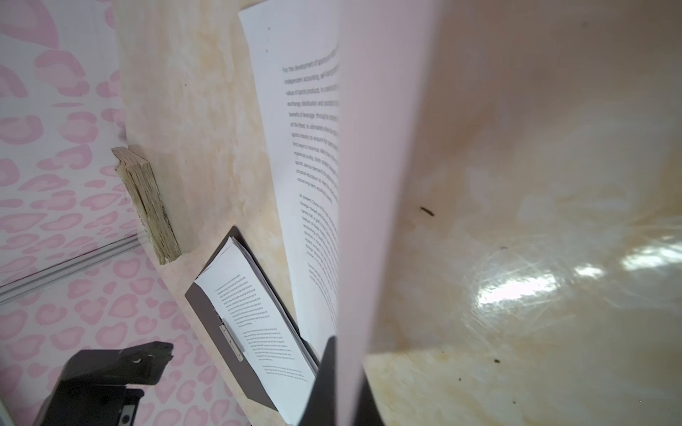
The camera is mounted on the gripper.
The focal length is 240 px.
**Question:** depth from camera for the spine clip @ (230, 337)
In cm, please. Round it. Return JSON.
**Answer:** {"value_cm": 43}

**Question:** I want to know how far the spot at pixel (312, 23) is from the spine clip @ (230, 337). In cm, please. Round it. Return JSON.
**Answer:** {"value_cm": 47}

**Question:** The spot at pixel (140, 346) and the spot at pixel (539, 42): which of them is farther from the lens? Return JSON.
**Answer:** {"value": "spot at pixel (140, 346)"}

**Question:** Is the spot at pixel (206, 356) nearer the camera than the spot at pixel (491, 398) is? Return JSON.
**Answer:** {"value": false}

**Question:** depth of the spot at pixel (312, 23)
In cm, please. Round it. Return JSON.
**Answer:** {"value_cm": 13}

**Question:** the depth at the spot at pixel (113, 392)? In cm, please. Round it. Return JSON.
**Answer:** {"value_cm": 21}

